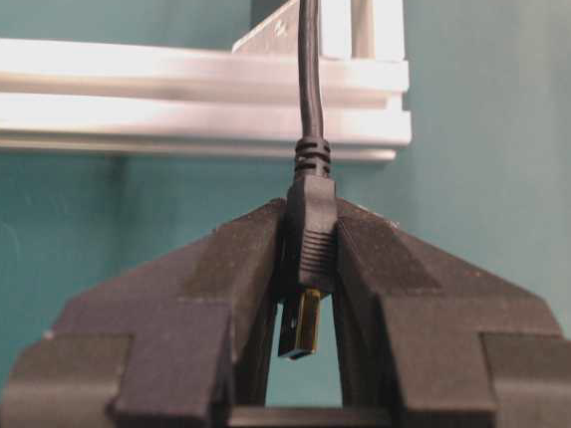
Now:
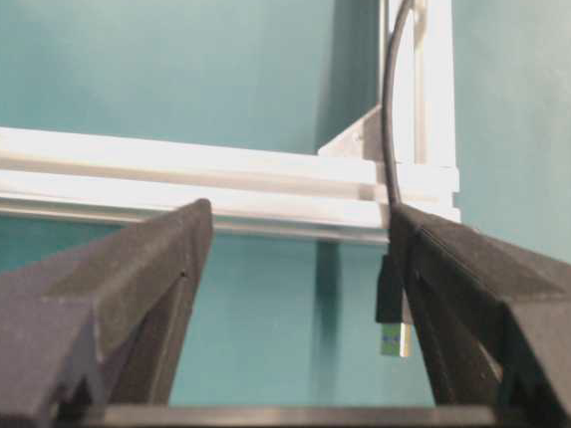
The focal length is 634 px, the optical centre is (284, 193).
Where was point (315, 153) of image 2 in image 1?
[230, 51]
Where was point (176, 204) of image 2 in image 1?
[49, 125]
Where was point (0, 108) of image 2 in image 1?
out of view
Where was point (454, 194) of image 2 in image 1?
[404, 94]
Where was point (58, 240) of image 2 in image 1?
out of view
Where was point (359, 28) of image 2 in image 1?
out of view
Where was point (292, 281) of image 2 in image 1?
[210, 211]
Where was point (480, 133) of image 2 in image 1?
[436, 19]
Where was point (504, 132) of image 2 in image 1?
[465, 17]
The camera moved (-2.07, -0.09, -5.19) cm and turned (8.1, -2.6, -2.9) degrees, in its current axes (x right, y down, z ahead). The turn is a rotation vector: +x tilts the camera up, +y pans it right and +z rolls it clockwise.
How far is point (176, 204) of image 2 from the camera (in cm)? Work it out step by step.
Match in image 1: (49, 125)
Lens distortion: small
Corrected for the turn = (49, 125) rotated by (-8.1, 2.6, 2.9) degrees = (84, 204)
Disparity in x = 84 - 176 = -92 px
Pixels from centre = 84 - 284 = -200 px
Depth = (focal length * move right - pixels from centre * move ahead) / disparity = (634 * (-2.07) - (-200) * (-5.19)) / (-92) = (-1312.38 - 1038) / (-92) = -2350.38 / (-92) = 25.5 cm
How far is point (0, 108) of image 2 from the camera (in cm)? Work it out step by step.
Match in image 1: out of view, so can't triangulate
Depth ~ 28.9 cm
